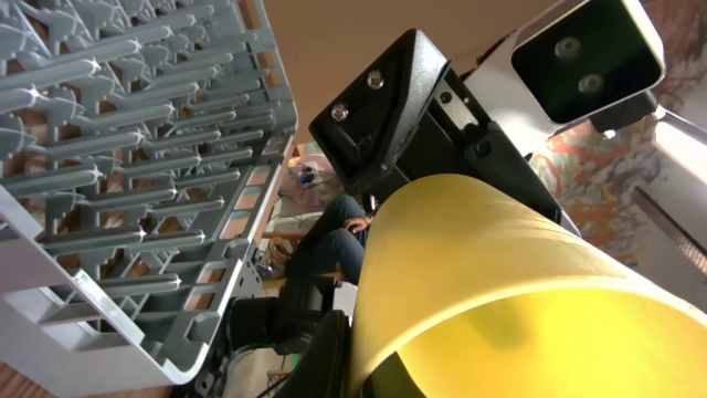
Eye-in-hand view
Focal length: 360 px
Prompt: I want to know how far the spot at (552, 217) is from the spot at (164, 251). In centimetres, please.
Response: Around 37.0 centimetres.

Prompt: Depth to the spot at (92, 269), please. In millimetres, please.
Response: Maybe 300 millimetres.

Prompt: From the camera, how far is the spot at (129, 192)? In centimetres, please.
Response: The camera is 31.4 centimetres from the spot at (129, 192).

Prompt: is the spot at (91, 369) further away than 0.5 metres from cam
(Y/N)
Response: N.

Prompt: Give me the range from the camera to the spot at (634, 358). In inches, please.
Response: Its depth is about 3.5 inches.

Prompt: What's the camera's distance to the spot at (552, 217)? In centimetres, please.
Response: That's 16.0 centimetres.

